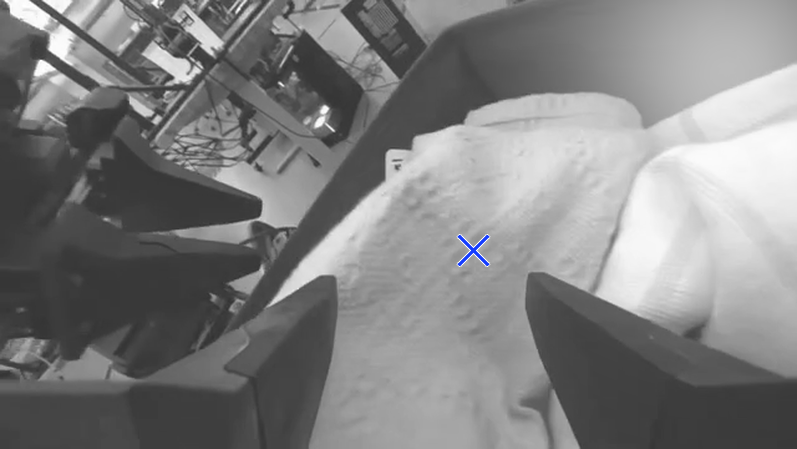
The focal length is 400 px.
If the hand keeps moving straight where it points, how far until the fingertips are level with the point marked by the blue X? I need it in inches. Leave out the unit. 2.1
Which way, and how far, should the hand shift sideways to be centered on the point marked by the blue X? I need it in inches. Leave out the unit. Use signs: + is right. 0.8
